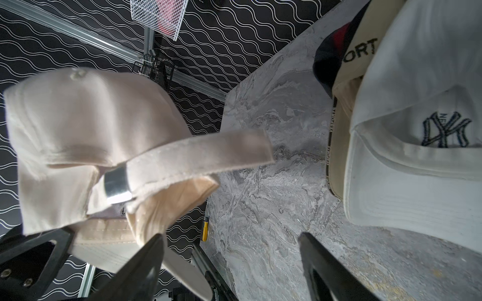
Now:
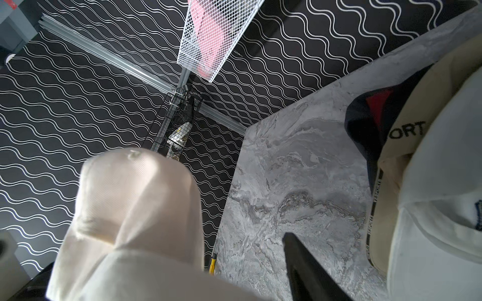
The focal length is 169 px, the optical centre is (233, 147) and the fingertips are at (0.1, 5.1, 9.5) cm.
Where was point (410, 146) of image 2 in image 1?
[362, 67]
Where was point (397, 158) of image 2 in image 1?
[349, 82]
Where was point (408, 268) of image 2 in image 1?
[361, 188]
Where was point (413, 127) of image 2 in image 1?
[365, 46]
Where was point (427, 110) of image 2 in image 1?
[380, 25]
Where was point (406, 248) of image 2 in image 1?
[359, 171]
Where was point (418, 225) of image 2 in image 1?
[369, 147]
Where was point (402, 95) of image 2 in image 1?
[360, 18]
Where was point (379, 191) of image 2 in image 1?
[334, 120]
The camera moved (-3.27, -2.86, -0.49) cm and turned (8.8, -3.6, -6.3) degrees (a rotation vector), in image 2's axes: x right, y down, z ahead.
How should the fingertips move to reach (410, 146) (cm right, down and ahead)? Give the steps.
Same point in image 1: (362, 67)
Lens distortion: small, but non-square pixels can throw off triangulation
Estimated depth: about 15.1 cm
Right of the camera = (x - centre x) * depth / focal length = (410 - 233) * 15.1 / 169 = 15.8 cm
Down from the camera = (y - centre y) * depth / focal length = (146 - 147) * 15.1 / 169 = -0.1 cm
Offset = (right, down, depth) - fingertips = (15.8, -0.1, 15.1) - (0.1, 5.1, 9.5) = (15.7, -5.2, 5.6) cm
Would closing now pinch that exact spot? no
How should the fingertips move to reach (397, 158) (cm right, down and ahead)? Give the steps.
Same point in image 1: (349, 82)
Lens distortion: small, but non-square pixels can throw off triangulation
Estimated depth: about 15.5 cm
Right of the camera = (x - centre x) * depth / focal length = (397 - 233) * 15.5 / 169 = 15.0 cm
Down from the camera = (y - centre y) * depth / focal length = (158 - 147) * 15.5 / 169 = 1.0 cm
Offset = (right, down, depth) - fingertips = (15.0, 1.0, 15.5) - (0.1, 5.1, 9.5) = (14.9, -4.1, 6.0) cm
Would closing now pinch that exact spot? no
